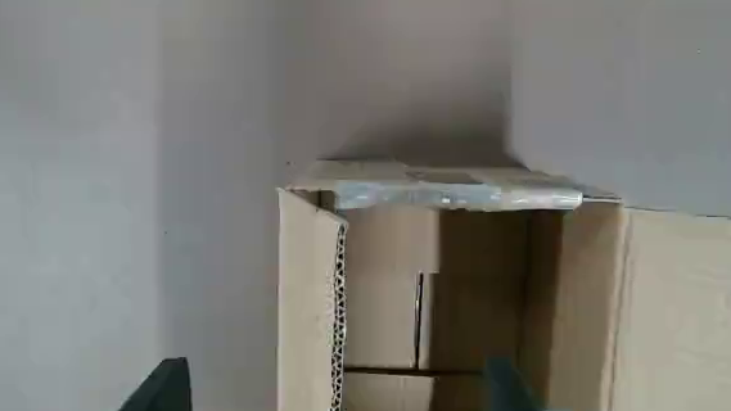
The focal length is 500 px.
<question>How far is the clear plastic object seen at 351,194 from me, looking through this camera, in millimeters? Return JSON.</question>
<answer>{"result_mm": 331}</answer>
